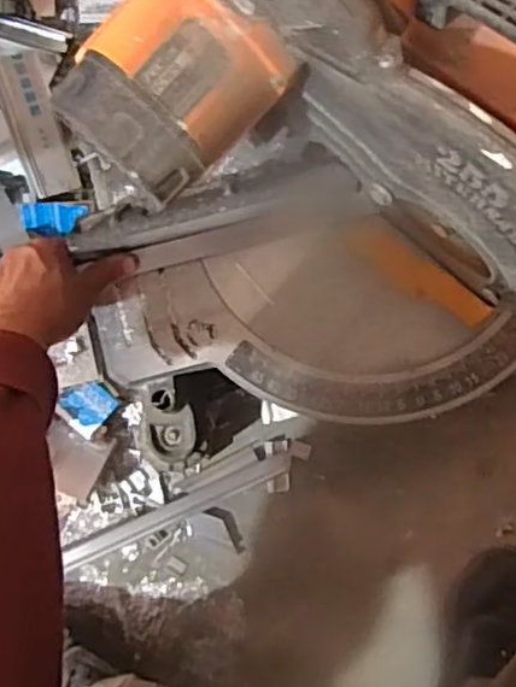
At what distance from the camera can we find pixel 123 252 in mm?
580

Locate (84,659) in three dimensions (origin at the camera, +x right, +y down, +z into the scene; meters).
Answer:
(-0.155, 0.283, 0.665)

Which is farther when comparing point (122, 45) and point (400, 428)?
point (400, 428)

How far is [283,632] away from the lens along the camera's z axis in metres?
0.74

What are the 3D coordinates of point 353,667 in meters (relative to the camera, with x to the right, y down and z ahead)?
(0.096, 0.321, 0.732)

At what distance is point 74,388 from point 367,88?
17.14 inches

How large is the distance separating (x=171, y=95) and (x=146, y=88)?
0.01 meters

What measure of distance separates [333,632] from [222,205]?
1.488 ft

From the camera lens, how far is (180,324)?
598mm

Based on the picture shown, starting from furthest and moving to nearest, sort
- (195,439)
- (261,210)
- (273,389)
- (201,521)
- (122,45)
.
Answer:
(201,521) > (195,439) > (273,389) > (261,210) > (122,45)

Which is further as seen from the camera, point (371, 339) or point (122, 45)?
point (371, 339)

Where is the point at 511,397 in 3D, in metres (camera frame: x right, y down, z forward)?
(0.255, 0.053, 0.715)

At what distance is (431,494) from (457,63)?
0.45 meters

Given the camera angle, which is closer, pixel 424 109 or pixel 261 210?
pixel 424 109

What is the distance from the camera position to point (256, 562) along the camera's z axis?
73.6 centimetres

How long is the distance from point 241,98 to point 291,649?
56.0cm

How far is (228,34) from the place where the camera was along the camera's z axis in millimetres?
390

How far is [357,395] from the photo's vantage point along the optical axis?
23.49 inches

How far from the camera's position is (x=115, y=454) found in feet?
2.41

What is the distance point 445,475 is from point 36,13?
0.63 meters

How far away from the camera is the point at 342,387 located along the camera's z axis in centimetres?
59.9

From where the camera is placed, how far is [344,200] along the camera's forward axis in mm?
597

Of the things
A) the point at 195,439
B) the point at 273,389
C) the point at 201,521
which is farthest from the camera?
the point at 201,521
